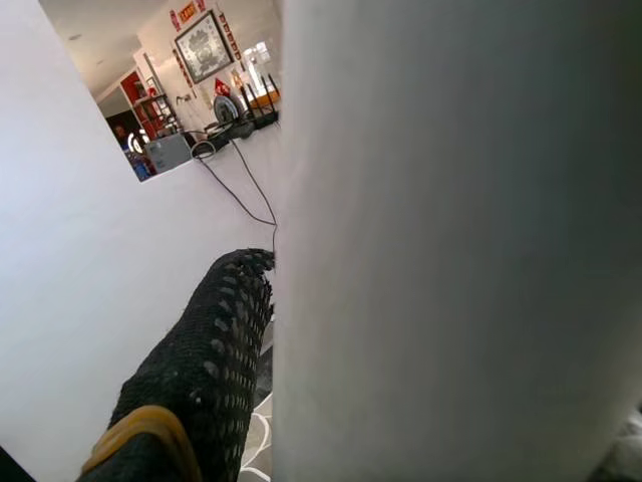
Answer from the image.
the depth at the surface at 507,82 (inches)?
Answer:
The distance between the lens and the surface at 507,82 is 1.7 in.
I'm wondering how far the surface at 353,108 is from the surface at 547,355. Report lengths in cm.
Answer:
The Euclidean distance from the surface at 547,355 to the surface at 353,108 measures 3.8 cm.
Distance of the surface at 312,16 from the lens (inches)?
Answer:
The surface at 312,16 lies at roughly 2.1 in from the camera.
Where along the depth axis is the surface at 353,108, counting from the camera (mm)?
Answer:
The camera sees the surface at 353,108 at a depth of 50 mm.
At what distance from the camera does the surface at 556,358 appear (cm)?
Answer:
The range from the camera to the surface at 556,358 is 4.9 cm.
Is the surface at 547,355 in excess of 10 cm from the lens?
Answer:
No.
